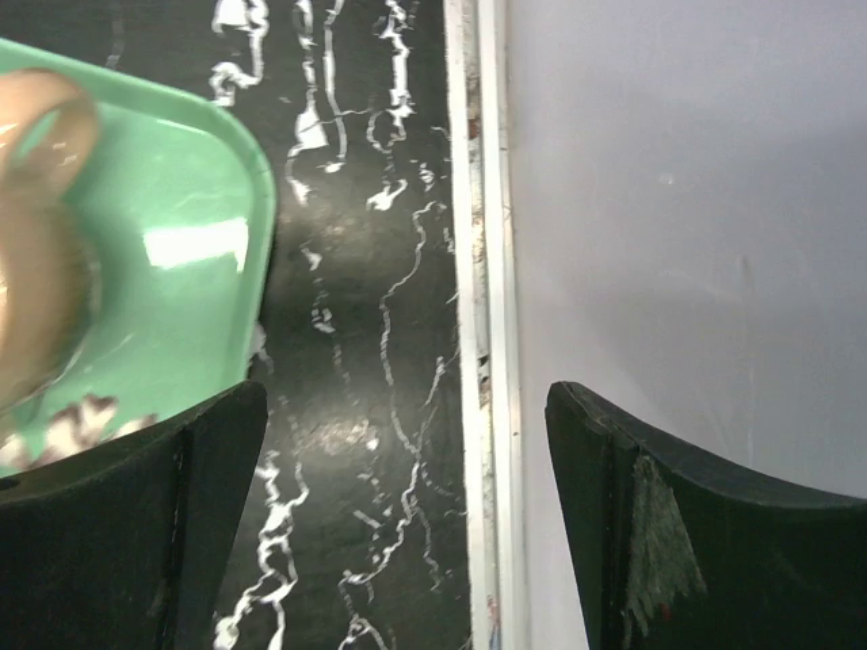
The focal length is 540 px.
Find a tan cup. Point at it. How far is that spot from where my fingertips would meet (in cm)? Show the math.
Where the fingertips would meet: pixel (405, 390), depth: about 14.9 cm
Tan cup: pixel (46, 264), depth: about 17.5 cm
Ahead = object depth - fingertip depth = 17.5 - 14.9 = 2.6 cm
Right of the fingertips: about -12.1 cm
Down from the fingertips: about -3.8 cm
Total distance = sqrt(ahead^2 + right^2 + down^2) = sqrt(2.6^2 + (-12.1)^2 + (-3.8)^2) = 12.9 cm
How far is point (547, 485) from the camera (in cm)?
33.0
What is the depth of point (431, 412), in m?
0.300
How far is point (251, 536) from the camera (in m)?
0.284
